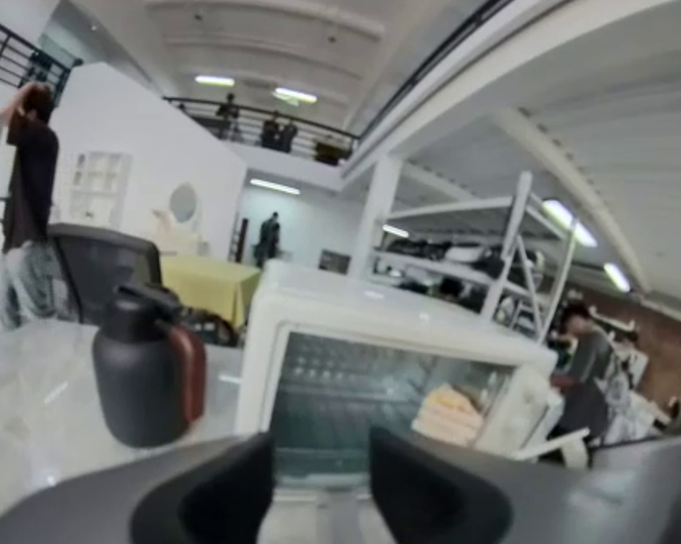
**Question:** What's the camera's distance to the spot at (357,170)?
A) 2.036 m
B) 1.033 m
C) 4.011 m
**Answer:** C) 4.011 m

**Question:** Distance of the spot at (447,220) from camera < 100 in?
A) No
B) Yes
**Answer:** B) Yes

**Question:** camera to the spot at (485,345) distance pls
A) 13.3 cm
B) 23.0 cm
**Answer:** B) 23.0 cm

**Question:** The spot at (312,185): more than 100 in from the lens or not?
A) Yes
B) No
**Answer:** A) Yes

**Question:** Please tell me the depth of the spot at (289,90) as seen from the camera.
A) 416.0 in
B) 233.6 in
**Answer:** B) 233.6 in

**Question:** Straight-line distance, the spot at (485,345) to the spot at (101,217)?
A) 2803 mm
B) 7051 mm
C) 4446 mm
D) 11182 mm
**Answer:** C) 4446 mm

